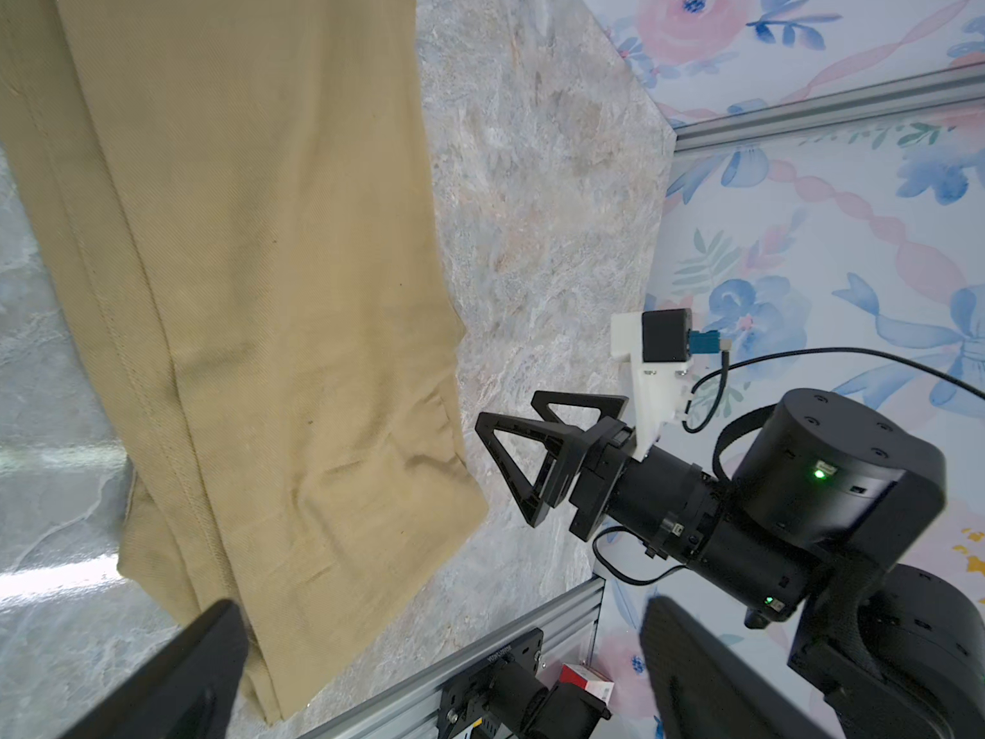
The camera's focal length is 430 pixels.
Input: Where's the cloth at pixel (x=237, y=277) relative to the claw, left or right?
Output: left
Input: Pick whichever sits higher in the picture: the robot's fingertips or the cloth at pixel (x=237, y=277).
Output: the cloth at pixel (x=237, y=277)
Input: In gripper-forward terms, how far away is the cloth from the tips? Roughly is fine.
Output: 21 cm
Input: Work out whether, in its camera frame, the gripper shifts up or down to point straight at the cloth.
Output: up
